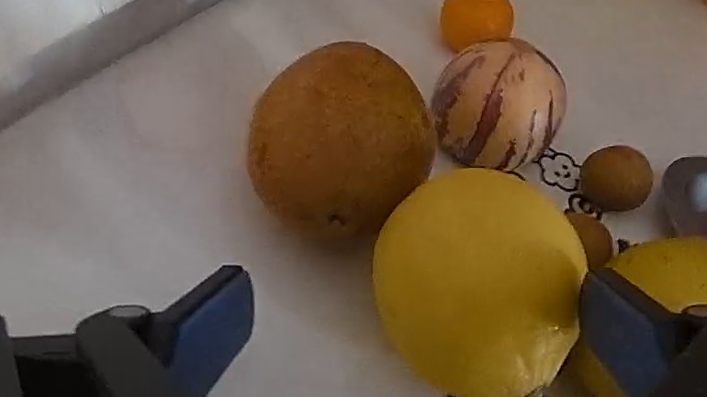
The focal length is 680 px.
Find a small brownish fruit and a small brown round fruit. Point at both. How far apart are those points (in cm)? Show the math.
Small brownish fruit: pixel (342, 141), depth: about 17.8 cm
Small brown round fruit: pixel (617, 179), depth: about 24.8 cm
Difference in the image plane: about 9.7 cm
Depth difference = 24.8 - 17.8 = 7.0 cm
Distance = sqrt(difference in the image plane^2 + depth difference^2) = sqrt(9.7^2 + 7.0^2) = 12.0 cm
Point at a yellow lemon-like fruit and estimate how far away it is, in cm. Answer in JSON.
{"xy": [479, 261], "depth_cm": 15.2}
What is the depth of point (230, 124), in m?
0.219
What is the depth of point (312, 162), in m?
0.176
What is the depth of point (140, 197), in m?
0.182
